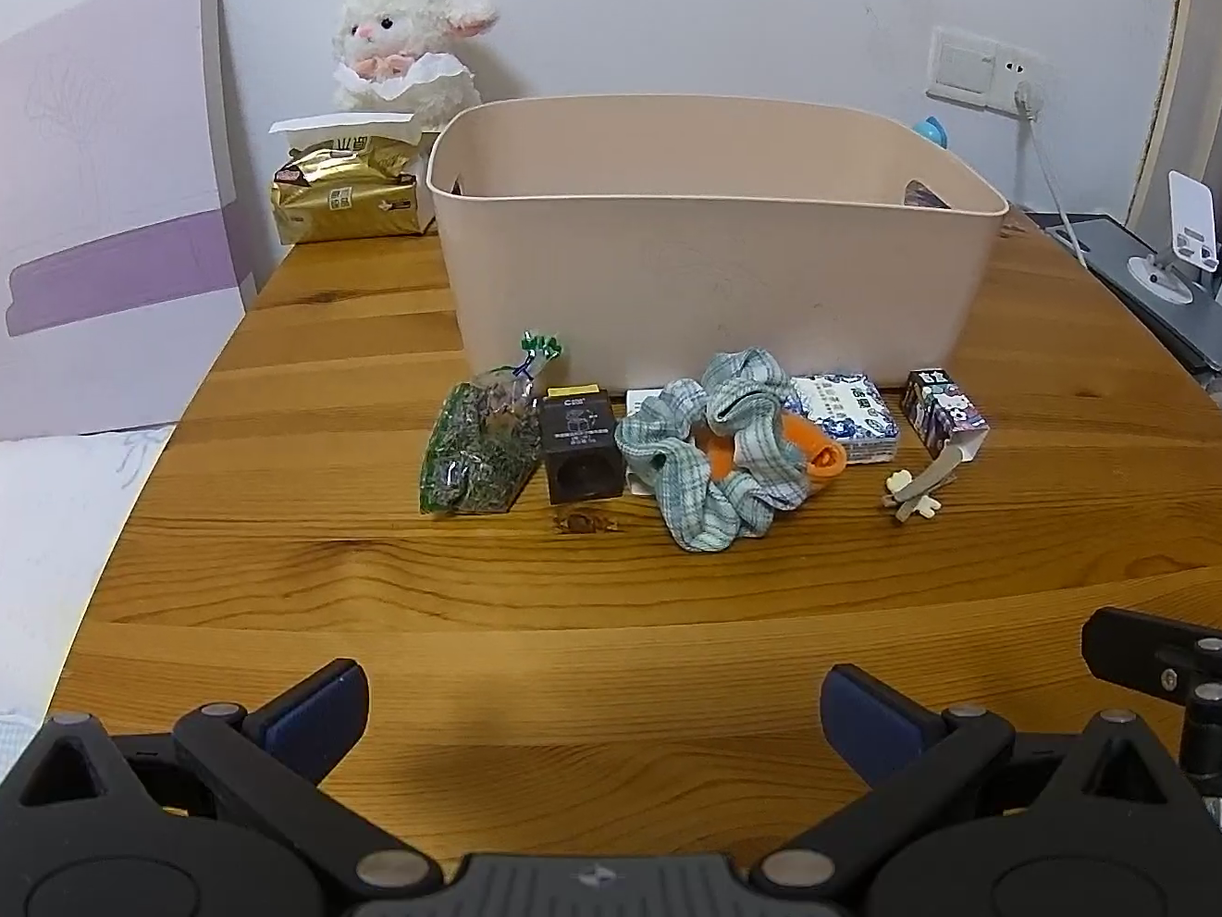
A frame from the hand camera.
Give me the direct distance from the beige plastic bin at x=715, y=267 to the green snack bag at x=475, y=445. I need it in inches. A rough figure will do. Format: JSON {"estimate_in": 5}
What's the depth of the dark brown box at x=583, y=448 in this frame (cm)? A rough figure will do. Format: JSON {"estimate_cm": 28}
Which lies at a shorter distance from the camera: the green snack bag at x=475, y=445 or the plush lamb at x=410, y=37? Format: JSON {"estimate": "green snack bag"}
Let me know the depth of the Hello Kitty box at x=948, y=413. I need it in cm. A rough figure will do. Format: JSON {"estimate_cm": 31}
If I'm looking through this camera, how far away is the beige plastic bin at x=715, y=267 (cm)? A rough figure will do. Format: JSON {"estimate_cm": 28}
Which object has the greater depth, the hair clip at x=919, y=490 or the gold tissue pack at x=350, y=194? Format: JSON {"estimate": "gold tissue pack"}
